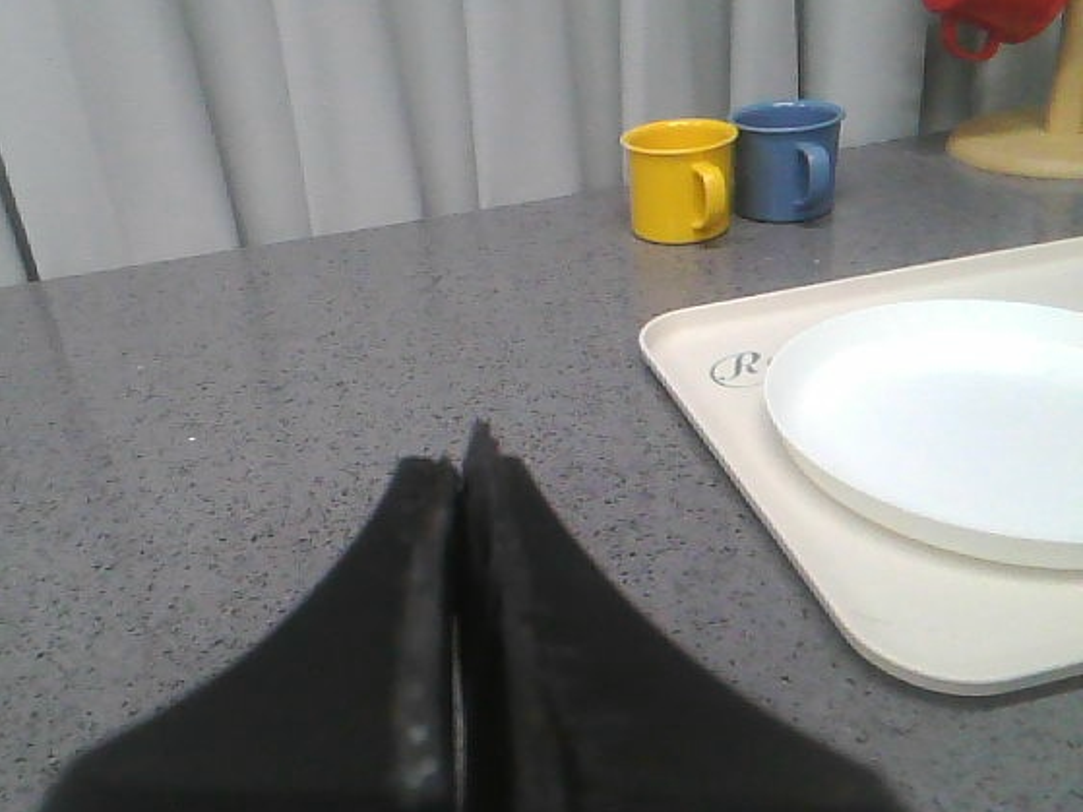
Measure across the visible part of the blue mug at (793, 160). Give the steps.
Real size ≈ 6.3 cm
Endpoints: (738, 162), (836, 159)
Size in the image = √((836 - 738)² + (162 - 159)²) = 98 px
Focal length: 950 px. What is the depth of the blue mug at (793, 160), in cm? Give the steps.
Distance = focal length · real size / size in the image = 950 · 6.3 / 98 = 61.1 cm
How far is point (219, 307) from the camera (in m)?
0.648
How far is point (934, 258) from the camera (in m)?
0.579
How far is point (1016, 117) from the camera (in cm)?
76.4
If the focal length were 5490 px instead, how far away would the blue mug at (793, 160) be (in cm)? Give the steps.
Distance = focal length · real size / size in the image = 5490 · 6.3 / 98 = 352.9 cm
